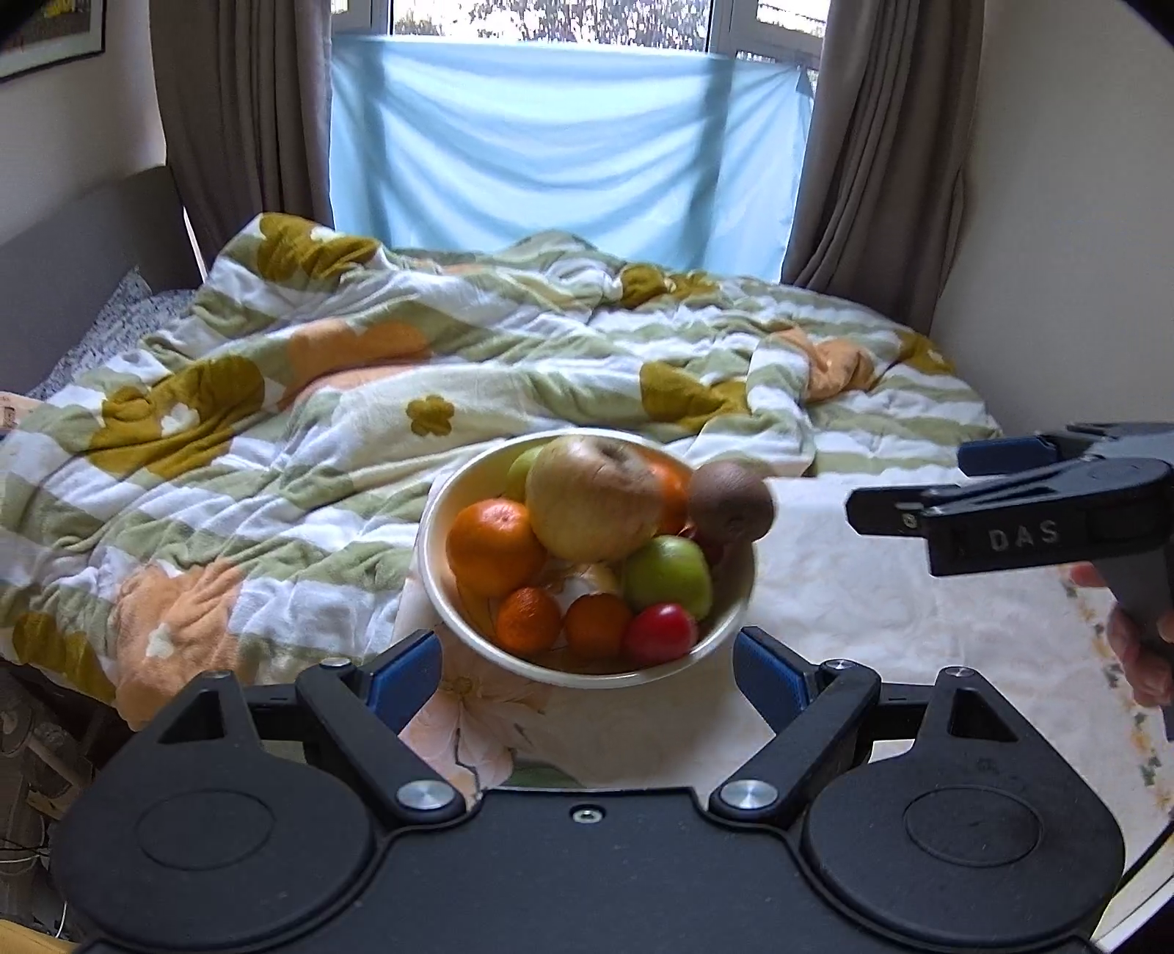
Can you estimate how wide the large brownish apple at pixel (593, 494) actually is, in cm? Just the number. 6.6
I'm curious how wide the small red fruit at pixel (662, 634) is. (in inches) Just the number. 1.4
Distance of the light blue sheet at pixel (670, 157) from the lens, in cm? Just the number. 120.2
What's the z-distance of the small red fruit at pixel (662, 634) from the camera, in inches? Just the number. 9.8
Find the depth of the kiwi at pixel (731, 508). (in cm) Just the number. 29.1
